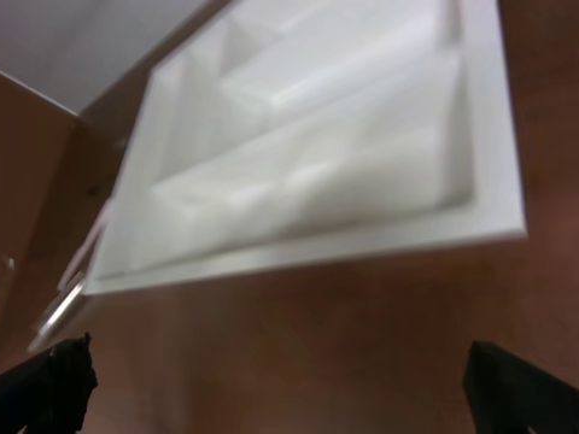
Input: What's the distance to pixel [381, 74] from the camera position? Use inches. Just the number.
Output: 12.6
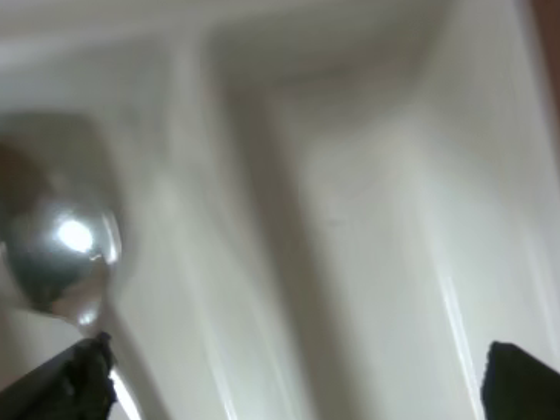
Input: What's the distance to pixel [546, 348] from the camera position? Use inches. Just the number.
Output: 7.9
